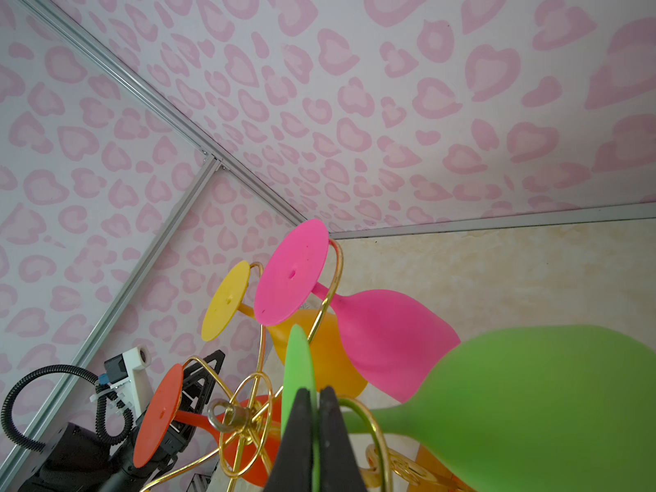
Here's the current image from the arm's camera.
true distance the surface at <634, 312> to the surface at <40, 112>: 103.4 cm
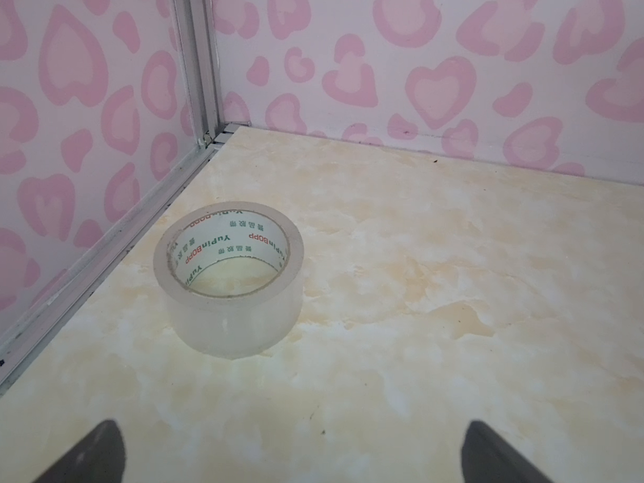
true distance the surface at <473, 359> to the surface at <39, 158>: 36.0 cm
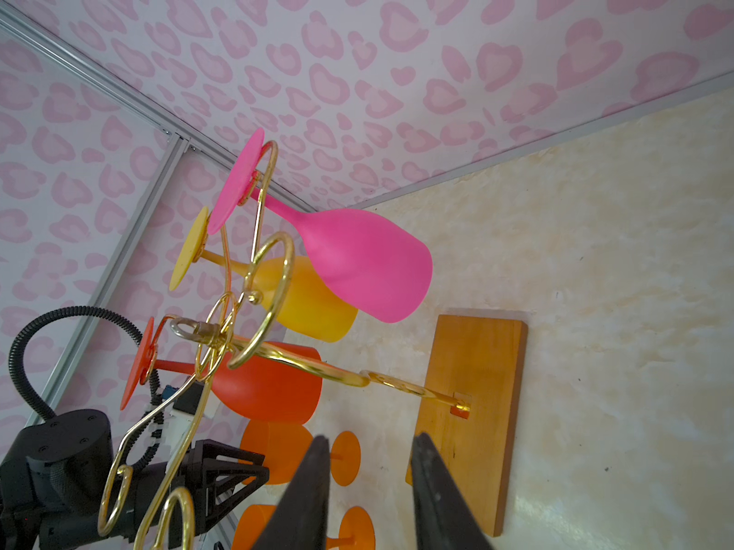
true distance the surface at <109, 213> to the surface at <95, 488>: 57.1 cm
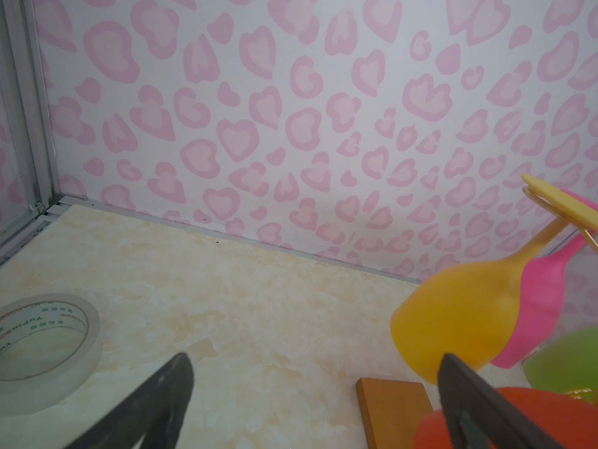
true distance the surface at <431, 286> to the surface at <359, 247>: 40.2 cm
